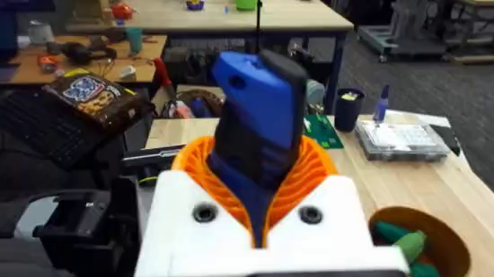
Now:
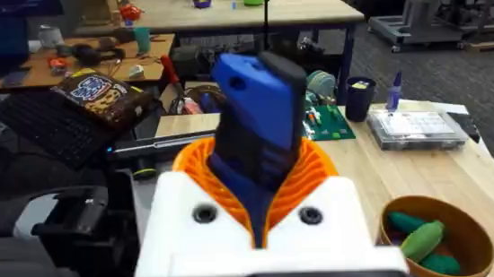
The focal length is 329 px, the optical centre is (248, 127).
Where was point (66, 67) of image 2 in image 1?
[57, 65]
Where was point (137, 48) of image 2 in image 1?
[129, 49]
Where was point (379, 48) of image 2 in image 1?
[367, 58]
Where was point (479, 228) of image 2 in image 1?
[458, 238]
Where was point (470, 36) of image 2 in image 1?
[453, 49]
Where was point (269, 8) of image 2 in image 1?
[262, 13]
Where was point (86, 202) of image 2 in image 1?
[86, 205]
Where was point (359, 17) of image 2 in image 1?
[348, 26]
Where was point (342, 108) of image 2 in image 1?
[331, 117]
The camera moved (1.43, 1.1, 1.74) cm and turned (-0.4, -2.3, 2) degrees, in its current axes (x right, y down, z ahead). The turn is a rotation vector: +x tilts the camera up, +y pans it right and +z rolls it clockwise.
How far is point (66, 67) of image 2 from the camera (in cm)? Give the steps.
Same point in image 1: (57, 65)
Lens distortion: small
Corrected for the turn = (57, 65) rotated by (0.4, 2.3, -2) degrees = (72, 70)
Parallax in x = 72 - 66 = 6 px, too small to triangulate
Depth by eye ≈ 152.2 cm
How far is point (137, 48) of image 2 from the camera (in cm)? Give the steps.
Same point in image 1: (129, 49)
Lens distortion: small
Corrected for the turn = (129, 49) rotated by (0.4, 2.3, -2) degrees = (141, 52)
Parallax in x = 141 - 137 = 4 px, too small to triangulate
Depth by eye ≈ 171.6 cm
